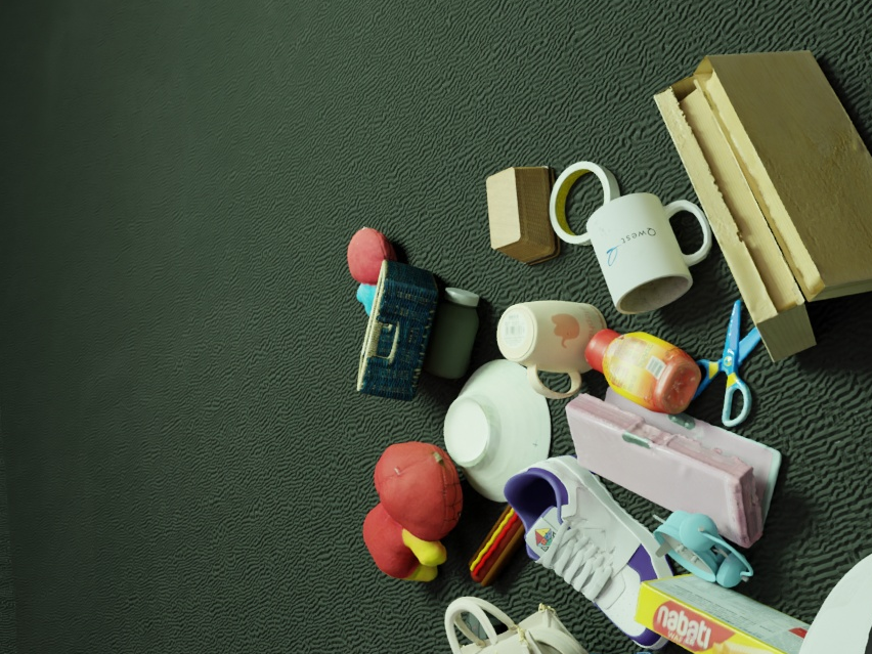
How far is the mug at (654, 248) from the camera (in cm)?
97.2
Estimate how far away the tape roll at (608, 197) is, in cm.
107.6
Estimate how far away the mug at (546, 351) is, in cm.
104.2
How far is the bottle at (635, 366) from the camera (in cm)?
98.1
